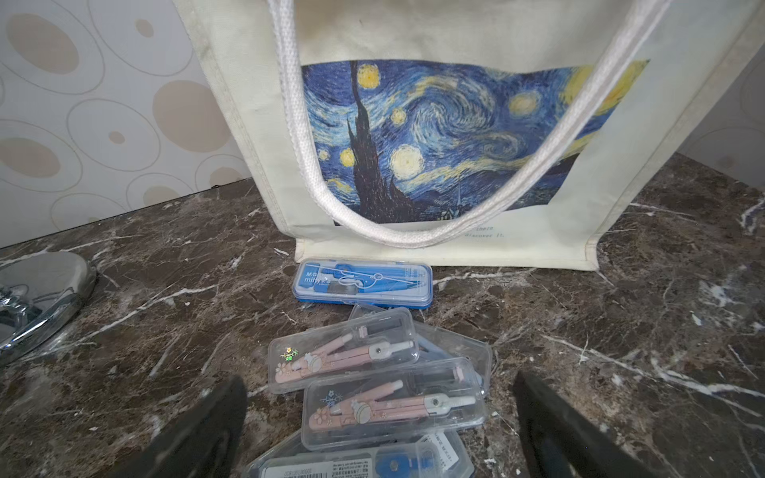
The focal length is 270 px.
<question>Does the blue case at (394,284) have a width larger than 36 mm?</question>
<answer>Yes</answer>
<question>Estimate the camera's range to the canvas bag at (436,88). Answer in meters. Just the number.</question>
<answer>0.200</answer>
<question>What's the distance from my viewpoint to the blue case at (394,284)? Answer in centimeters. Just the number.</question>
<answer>29.5</answer>
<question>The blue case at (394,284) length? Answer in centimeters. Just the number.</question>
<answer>15.5</answer>
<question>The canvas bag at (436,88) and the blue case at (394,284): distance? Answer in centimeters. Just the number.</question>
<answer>18.1</answer>
